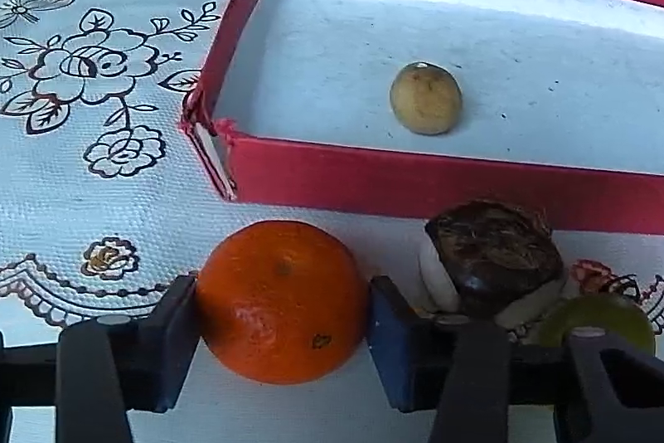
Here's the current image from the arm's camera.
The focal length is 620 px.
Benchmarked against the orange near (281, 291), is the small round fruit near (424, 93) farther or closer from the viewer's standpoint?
Farther
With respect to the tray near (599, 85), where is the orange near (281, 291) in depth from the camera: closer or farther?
Closer
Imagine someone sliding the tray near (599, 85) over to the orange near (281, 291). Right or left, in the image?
Left
